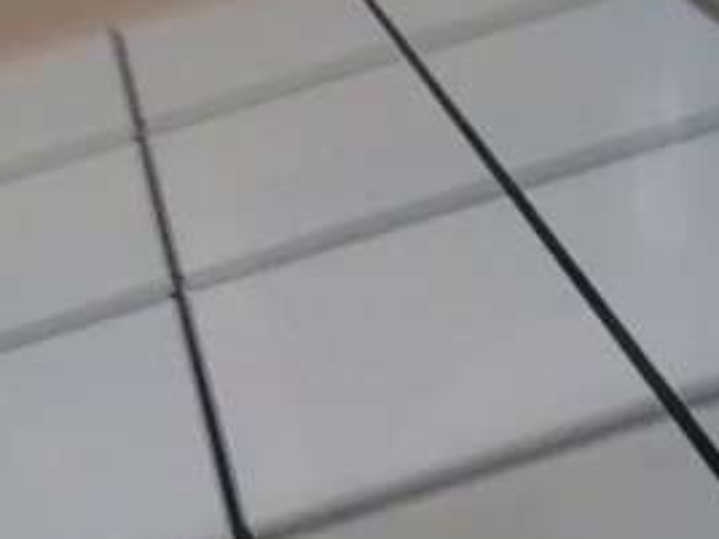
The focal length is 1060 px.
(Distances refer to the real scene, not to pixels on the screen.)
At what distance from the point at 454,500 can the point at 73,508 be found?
90 millimetres

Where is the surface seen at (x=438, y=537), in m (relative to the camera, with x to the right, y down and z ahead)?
(0.016, 0.056, 0.218)

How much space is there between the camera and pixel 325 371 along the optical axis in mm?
266

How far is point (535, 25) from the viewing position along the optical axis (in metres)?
0.394

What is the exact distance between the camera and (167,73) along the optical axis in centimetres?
41.9

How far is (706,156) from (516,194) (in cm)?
5.4

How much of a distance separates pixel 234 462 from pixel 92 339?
7.0 centimetres

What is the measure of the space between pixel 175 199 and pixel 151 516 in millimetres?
133

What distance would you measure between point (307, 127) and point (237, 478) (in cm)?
15.8

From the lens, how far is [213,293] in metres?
0.300

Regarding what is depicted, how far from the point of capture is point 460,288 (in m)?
0.283

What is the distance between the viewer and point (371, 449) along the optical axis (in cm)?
24.1

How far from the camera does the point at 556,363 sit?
25.5cm

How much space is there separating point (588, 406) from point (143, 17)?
0.994 ft

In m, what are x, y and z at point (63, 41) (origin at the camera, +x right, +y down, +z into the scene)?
(-0.128, -0.096, 0.464)

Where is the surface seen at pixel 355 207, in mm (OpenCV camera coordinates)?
(-2, -18, 322)

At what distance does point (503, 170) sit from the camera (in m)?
0.324

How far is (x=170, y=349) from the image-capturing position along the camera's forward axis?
0.283 metres
